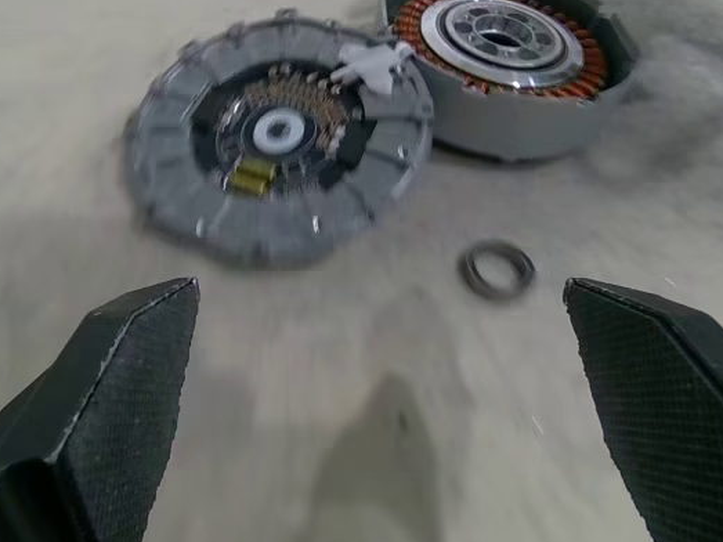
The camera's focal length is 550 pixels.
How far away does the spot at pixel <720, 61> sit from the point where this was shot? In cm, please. 26.0 cm
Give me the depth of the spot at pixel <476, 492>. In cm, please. 12.4 cm
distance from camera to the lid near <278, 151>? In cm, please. 16.2 cm
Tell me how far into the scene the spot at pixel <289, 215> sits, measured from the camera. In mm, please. 147 mm
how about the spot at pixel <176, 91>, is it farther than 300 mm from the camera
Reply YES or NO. NO
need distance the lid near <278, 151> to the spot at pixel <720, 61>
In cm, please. 22.5 cm
